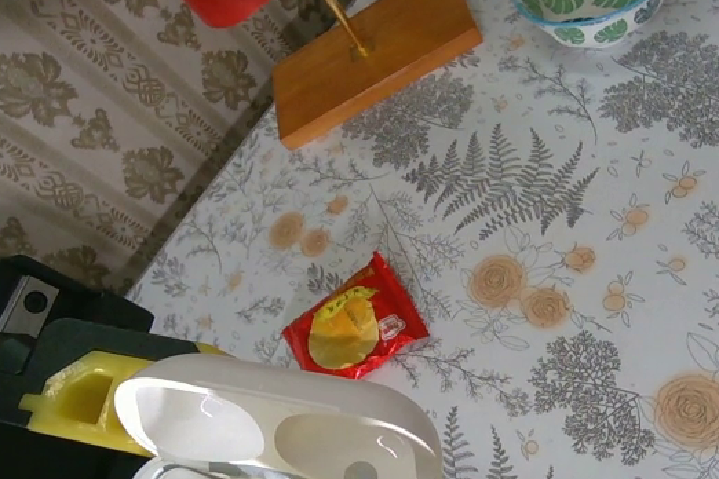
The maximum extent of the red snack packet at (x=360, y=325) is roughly 100 mm.
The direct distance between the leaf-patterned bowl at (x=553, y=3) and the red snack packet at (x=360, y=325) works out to 300 mm.
